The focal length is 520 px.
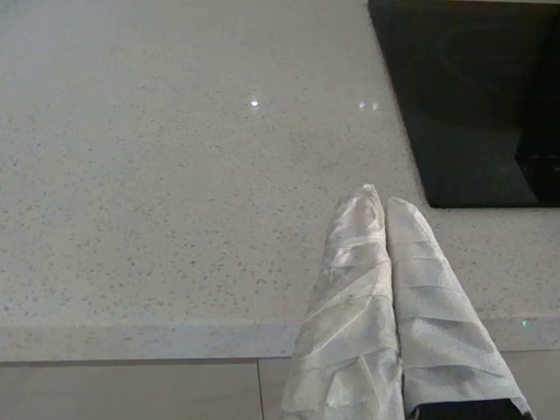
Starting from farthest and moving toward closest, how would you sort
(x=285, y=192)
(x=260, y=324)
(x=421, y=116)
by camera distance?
(x=421, y=116)
(x=285, y=192)
(x=260, y=324)

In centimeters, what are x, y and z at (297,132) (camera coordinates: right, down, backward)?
(1.6, -6.9, -46.6)

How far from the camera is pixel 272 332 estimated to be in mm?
310

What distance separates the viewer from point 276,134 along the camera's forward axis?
464 millimetres

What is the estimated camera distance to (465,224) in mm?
370

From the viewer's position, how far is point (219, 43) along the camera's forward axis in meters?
0.610

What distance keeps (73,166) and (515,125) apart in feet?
1.272

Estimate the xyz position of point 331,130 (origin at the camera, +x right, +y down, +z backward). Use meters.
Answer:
(0.047, -0.072, -0.468)

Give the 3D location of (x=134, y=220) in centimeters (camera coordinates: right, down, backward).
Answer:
(-10.3, 0.8, -38.1)

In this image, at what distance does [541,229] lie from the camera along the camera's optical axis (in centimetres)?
36.4

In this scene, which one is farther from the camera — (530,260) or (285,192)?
(285,192)

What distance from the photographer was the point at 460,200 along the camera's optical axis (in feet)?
1.268

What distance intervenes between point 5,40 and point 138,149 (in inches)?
11.15

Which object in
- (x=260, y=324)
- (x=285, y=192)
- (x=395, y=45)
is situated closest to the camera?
(x=260, y=324)

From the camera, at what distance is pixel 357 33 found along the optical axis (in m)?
0.633

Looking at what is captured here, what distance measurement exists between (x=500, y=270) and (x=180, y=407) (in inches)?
8.97

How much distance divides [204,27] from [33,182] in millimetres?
318

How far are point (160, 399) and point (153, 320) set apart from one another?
53 millimetres

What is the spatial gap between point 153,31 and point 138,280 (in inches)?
15.46

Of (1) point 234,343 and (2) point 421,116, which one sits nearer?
(1) point 234,343

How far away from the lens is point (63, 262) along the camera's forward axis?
352 mm

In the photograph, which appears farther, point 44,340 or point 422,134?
point 422,134

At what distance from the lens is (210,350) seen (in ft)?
1.029
